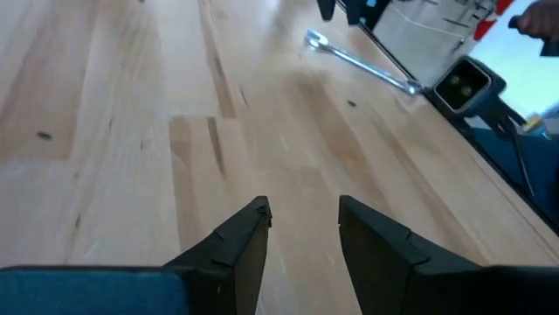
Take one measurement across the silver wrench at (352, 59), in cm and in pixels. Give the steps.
Physical span ≈ 14.2 cm
Edges: (304, 36), (420, 93)
Span in the image = √((420 - 304)² + (93 - 36)²) = 129 px
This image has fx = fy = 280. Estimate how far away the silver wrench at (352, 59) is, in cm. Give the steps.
Depth = focal length · physical span / span in the image = 280 · 14.2 / 129 = 30.8 cm
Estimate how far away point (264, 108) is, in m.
0.20
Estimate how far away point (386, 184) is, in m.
0.19
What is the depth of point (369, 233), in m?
0.08
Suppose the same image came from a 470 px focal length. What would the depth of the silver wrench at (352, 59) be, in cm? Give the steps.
Depth = focal length · physical span / span in the image = 470 · 14.2 / 129 = 51.7 cm
